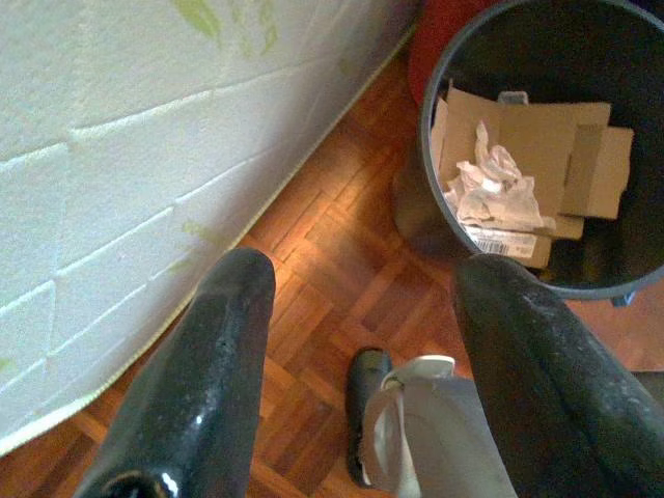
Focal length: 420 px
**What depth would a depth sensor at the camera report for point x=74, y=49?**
It's 15.7 centimetres away.

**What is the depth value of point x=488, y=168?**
It's about 50.6 centimetres away.

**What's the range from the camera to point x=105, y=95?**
I'd estimate 18.7 centimetres.

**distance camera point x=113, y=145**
About 21.5 centimetres from the camera.

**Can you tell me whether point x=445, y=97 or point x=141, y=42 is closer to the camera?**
It looks like point x=141, y=42 is nearer.

